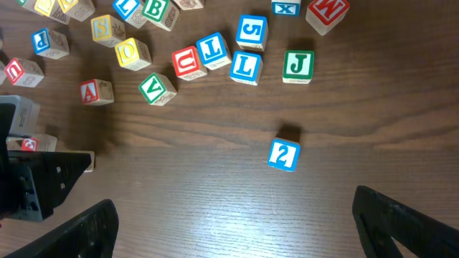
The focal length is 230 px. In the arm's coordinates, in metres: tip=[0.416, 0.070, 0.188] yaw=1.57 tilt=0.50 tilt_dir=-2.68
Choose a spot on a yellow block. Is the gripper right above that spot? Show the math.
Yellow block: at (126, 49)
Where the gripper would land: (265, 159)
Error right in the image ≈ -0.171 m
Error up in the image ≈ 0.136 m
Image right, in the arm's axes = (cos(yaw), sin(yaw)) = (cos(1.57), sin(1.57)) = (0.001, 1.000)
Image up, in the arm's axes = (-sin(yaw), cos(yaw)) = (-1.000, 0.001)
Move = error right × image right + error up × image up = -0.171 × (0.001, 1.000) + 0.136 × (-1.000, 0.001) = (-0.136, -0.171) m
Target = tip + move = (0.416, 0.070) + (-0.136, -0.171) = (0.280, -0.101) m
Distance to move = √((-0.136)² + (-0.171)²) = 0.218 m
Lined up (within 0.02 m)? 0.218 ≥ 0.02, so no
